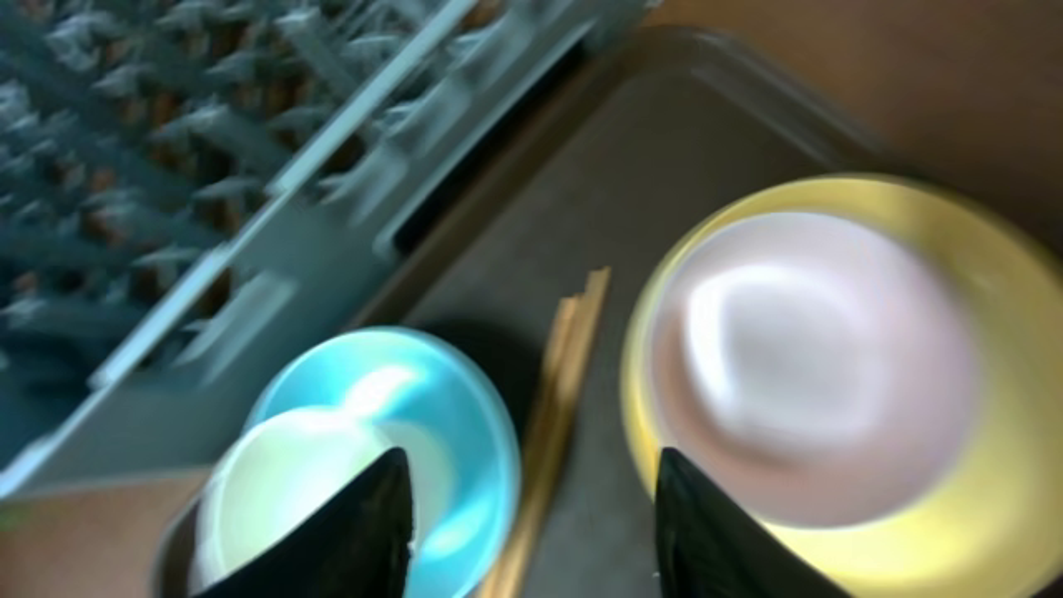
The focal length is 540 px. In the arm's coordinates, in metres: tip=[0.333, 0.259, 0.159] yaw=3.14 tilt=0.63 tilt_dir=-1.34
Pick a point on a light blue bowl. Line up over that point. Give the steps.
Light blue bowl: pixel (419, 384)
Where the gripper would land: (586, 434)
Offset right in the picture: about -0.082 m
Offset up in the picture: about 0.023 m
Picture right, in the arm's axes = (cos(yaw), sin(yaw)) = (cos(3.14), sin(3.14)) = (-1.000, 0.002)
Picture up, in the arm's axes = (-sin(yaw), cos(yaw)) = (-0.002, -1.000)
Move = offset right * picture right + offset up * picture up = -0.082 * (-1.000, 0.002) + 0.023 * (-0.002, -1.000) = (0.082, -0.023) m
New position = tip + move = (0.333, 0.259) + (0.082, -0.023) = (0.415, 0.236) m
Length of the move = sqrt(0.082^2 + (-0.023)^2) = 0.085 m
Lined up before the move (within 0.02 m)? 0.085 >= 0.02, so no
